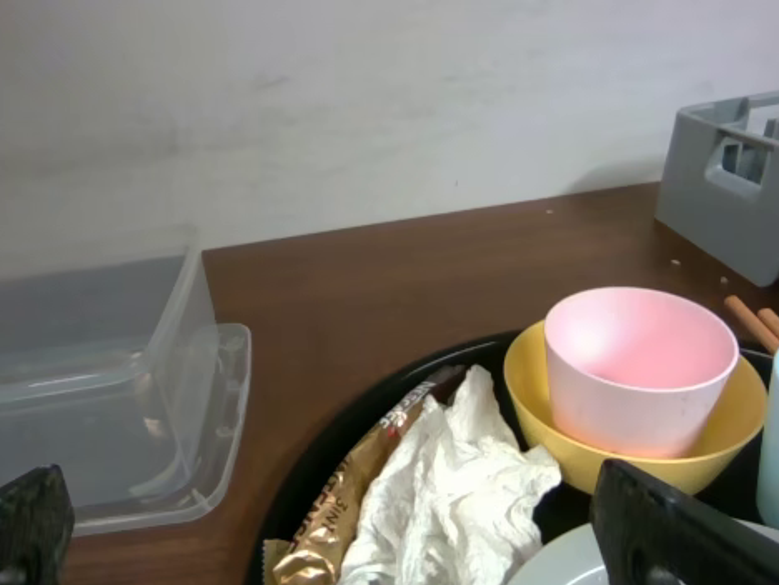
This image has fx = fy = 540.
Operator: Suppose the image is cut down the middle and the two halves trade places. Would the pink cup seen at (640,347) then sit in the left-hand half?
Robot: yes
Operator: Which way should I push the gold-brown wrapper seen at (303,560) to get it farther from the pink cup seen at (640,347): right or left, from the camera's view?
Robot: left
